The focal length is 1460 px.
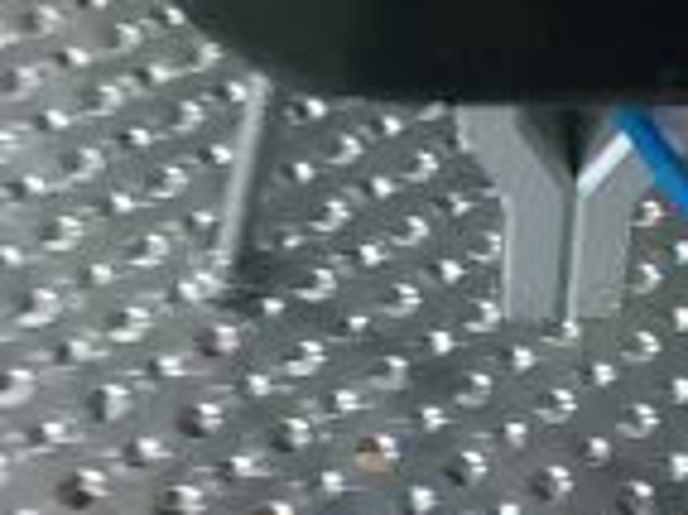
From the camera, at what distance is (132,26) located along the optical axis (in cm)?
37.8

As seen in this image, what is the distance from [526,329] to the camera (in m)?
0.35

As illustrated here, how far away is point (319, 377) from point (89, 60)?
103 mm

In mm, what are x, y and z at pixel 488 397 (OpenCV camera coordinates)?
(33, 32, 338)

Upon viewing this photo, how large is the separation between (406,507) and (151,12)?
0.478ft

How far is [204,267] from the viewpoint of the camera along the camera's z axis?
0.34 meters

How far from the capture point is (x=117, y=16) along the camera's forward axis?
37.8 cm

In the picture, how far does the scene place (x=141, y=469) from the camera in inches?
12.50

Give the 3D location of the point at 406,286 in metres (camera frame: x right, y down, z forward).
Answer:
(0.015, 0.007, 0.350)

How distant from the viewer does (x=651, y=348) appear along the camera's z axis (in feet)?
1.15

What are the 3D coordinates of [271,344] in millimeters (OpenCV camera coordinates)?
(-16, 20, 337)

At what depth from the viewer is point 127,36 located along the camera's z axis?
0.38 metres

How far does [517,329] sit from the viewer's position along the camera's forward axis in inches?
13.70

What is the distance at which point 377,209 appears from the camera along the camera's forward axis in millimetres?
360

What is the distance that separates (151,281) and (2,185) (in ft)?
0.14

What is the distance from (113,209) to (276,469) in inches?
3.03
